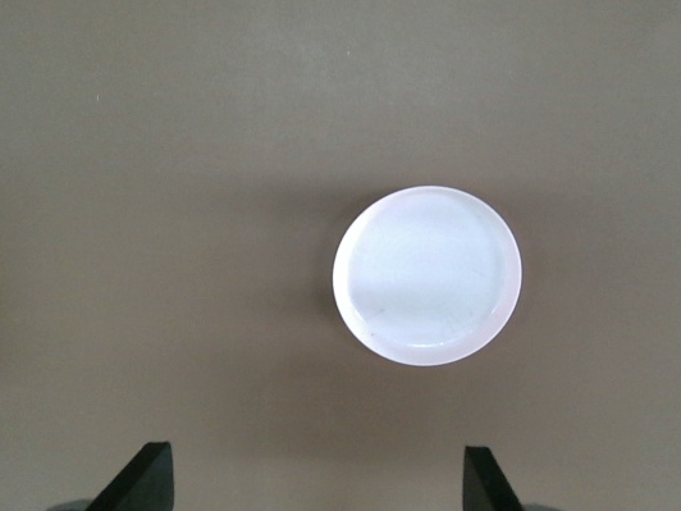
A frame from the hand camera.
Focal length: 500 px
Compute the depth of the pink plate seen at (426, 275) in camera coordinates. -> Approx. 0.503 metres
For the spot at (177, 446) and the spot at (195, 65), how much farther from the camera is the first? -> Approx. 0.100 metres
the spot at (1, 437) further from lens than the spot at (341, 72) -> Yes
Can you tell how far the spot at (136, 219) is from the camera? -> Approx. 0.510 metres
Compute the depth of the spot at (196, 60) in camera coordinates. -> Approx. 0.470 metres
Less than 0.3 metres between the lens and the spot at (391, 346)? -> No
